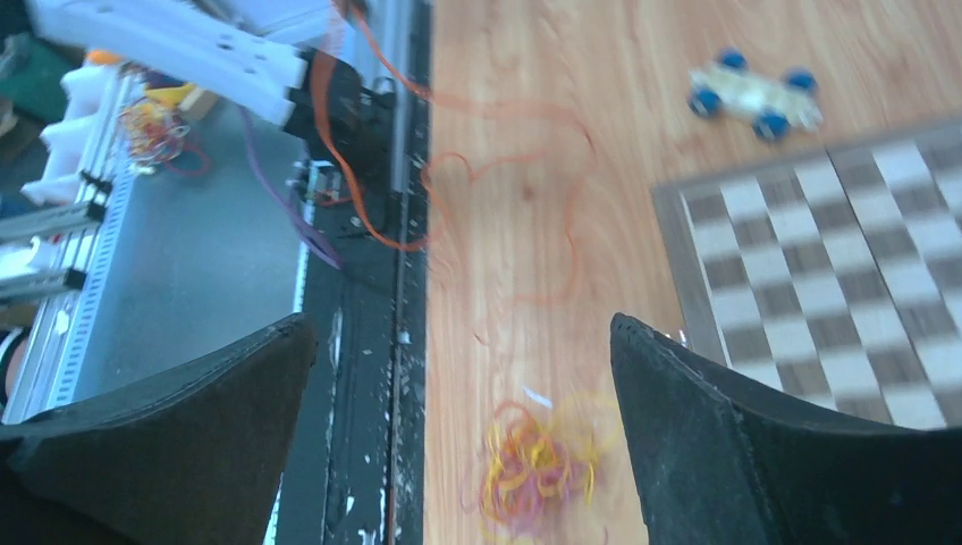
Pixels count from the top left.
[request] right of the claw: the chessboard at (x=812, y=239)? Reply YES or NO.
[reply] YES.
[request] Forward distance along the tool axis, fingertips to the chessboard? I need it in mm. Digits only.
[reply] 187
